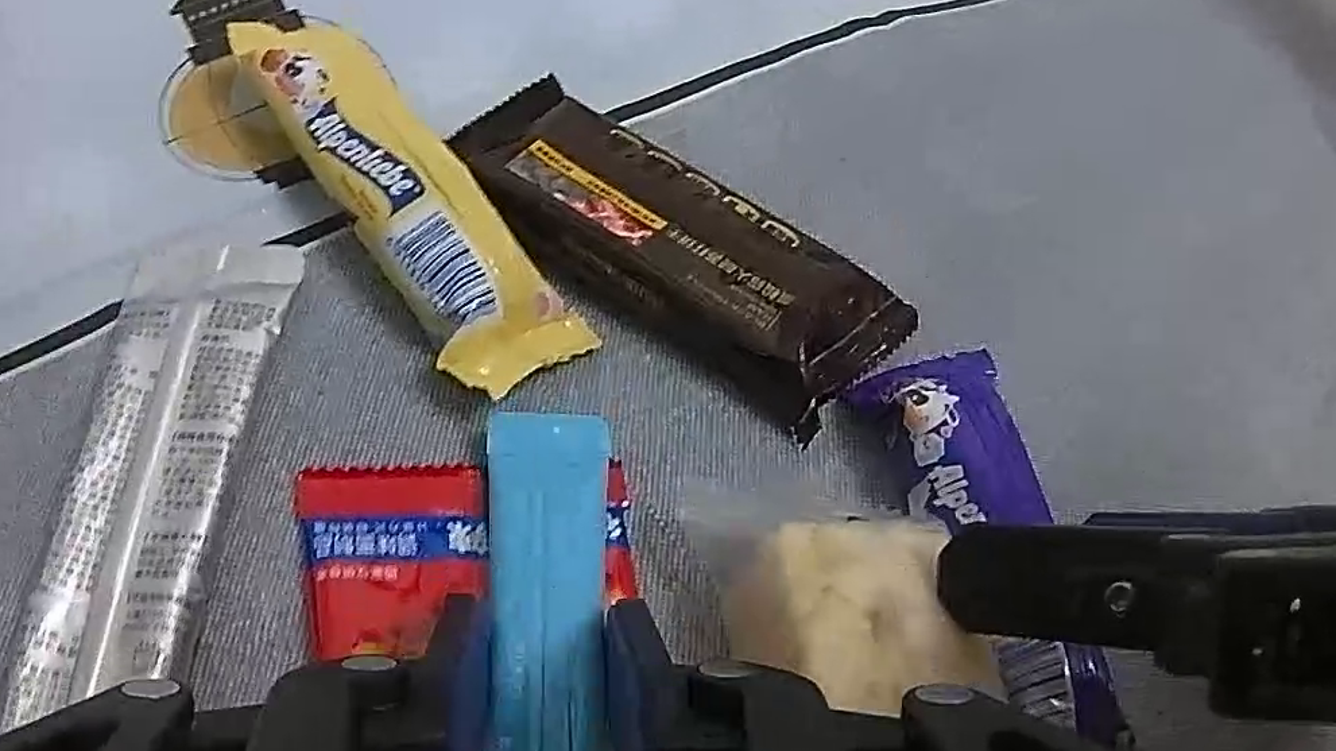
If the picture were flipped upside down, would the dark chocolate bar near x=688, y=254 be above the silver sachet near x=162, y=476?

No

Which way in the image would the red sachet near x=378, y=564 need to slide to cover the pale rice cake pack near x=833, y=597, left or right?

Right

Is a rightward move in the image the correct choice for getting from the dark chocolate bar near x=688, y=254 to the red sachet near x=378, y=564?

No

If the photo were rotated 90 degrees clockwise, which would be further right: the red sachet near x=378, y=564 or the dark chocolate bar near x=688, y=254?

The dark chocolate bar

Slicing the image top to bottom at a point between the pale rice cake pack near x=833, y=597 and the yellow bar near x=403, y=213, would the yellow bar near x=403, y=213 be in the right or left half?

Left

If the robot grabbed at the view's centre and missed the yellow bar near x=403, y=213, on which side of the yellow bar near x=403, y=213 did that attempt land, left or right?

Right

